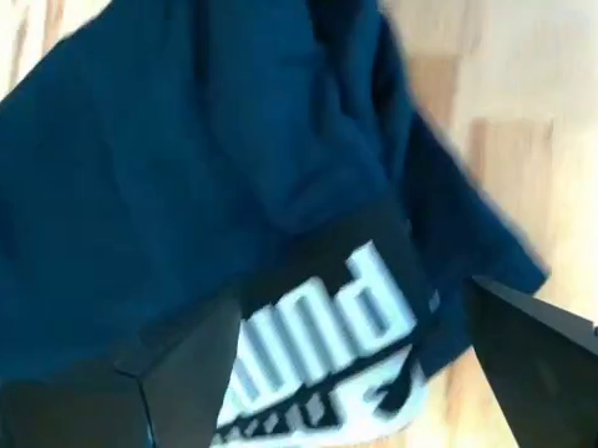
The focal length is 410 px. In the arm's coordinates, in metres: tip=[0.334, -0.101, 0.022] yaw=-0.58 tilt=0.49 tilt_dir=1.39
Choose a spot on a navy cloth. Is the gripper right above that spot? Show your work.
Navy cloth: pixel (211, 123)
Spot straight below the gripper: (365, 288)
Offset right in the image ≈ -0.053 m
Offset up in the image ≈ 0.057 m
Image right, in the arm's axes = (cos(yaw), sin(yaw)) = (cos(-0.58), sin(-0.58)) = (0.836, -0.548)
Image up, in the arm's axes = (-sin(yaw), cos(yaw)) = (0.548, 0.836)
Move = offset right × image right + offset up × image up = -0.053 × (0.836, -0.548) + 0.057 × (0.548, 0.836) = (-0.013, 0.077) m
Target = tip + move = (0.334, -0.101) + (-0.013, 0.077) = (0.321, -0.024) m
Length of the move = √((-0.013)² + 0.077²) = 0.078 m
Lined up (within 0.02 m)? 0.078 ≥ 0.02, so no
